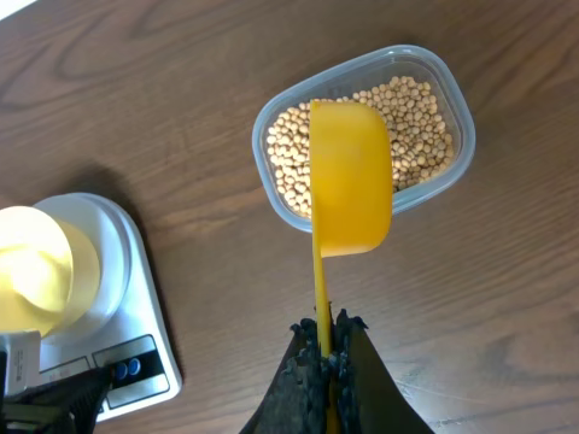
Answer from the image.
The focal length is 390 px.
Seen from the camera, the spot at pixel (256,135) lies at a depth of 30.9 centimeters.
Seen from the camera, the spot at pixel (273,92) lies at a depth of 39.1 centimeters.
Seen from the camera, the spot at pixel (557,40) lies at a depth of 32.5 centimeters.
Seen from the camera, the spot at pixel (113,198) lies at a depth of 42.4 centimeters.
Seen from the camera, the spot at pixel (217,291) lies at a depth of 38.0 centimeters.
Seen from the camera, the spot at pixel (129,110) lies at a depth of 43.4 centimeters.
